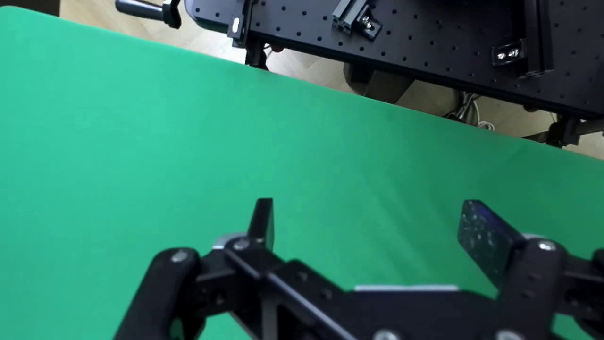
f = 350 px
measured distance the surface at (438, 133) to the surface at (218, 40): 44 in
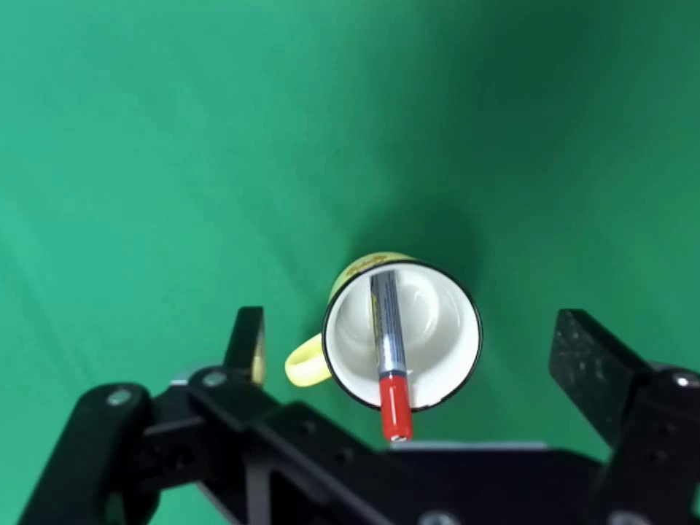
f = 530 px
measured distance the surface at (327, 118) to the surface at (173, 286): 7 in
